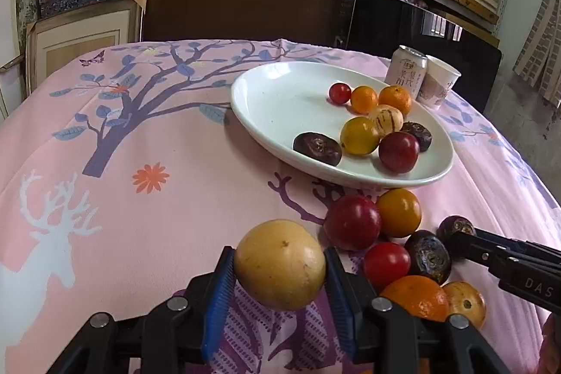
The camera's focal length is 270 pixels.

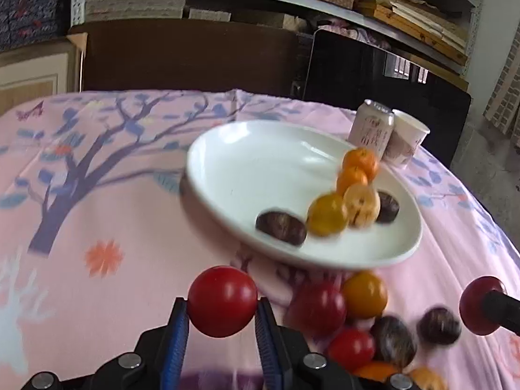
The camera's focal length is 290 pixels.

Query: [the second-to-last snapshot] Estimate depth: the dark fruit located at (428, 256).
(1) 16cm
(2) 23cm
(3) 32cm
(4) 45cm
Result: 1
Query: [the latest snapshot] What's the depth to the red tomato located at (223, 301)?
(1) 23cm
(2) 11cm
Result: 2
